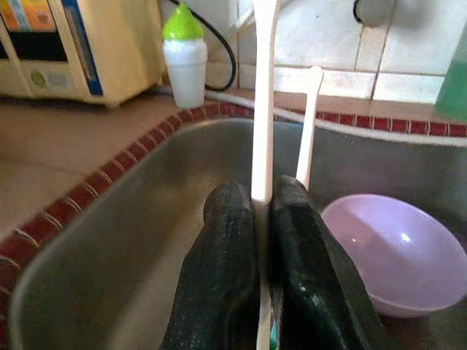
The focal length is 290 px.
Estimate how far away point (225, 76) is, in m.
0.439
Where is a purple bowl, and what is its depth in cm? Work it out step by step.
Pixel: (398, 251)
Edge pixels: (369, 194), (438, 310)
Size in the image = sqrt((438 - 369)**2 + (310 - 194)**2) = 135 px
Actual size ~ 13.9 cm
Distance = focal length * actual size / size in the image = 290 * 13.9 / 135 = 29.9 cm
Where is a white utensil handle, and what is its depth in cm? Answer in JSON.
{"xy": [263, 109], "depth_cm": 8.9}
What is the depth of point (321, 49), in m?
0.399
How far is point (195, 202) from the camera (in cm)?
40.4
